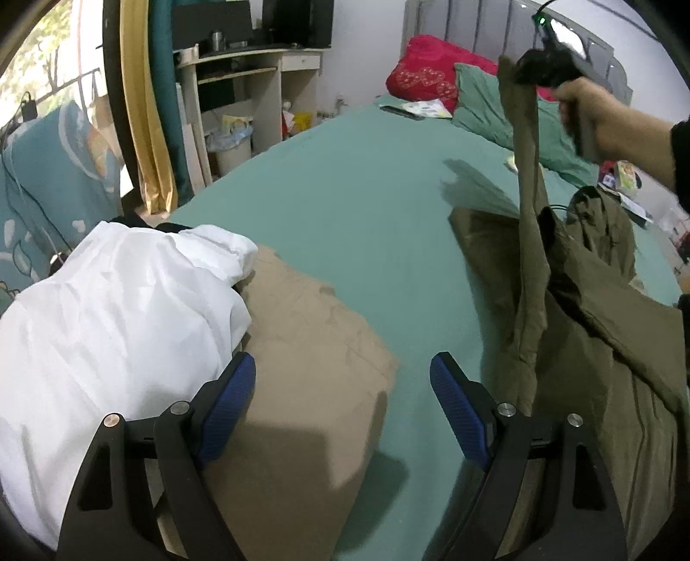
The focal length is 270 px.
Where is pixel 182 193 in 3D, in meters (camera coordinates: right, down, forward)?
(-0.739, -0.415, 1.028)

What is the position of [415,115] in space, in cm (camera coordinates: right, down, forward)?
(26.5, -60.3, 79.6)

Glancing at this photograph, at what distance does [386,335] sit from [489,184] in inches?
17.06

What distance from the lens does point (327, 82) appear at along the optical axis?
135.0 centimetres

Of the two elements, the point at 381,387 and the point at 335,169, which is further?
the point at 335,169

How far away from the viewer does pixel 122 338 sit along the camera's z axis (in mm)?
80

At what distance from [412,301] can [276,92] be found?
137.3 cm

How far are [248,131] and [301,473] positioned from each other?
135.2cm

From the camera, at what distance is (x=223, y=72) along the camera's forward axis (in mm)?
844

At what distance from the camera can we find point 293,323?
0.162 metres

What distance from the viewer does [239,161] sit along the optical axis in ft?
3.751

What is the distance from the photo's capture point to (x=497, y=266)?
0.278 meters

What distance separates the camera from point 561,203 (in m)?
0.483

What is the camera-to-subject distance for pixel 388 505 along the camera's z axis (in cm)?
13.4

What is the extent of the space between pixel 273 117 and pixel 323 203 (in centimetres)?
121.7

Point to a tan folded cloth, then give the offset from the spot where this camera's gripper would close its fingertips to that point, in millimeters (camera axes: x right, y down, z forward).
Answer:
[302, 367], offset (-23, 13, 17)

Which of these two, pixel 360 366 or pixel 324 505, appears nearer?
pixel 324 505

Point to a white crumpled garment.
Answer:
[108, 311]

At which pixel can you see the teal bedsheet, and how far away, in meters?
[345,207], 0.349 meters

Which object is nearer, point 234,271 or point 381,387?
point 234,271
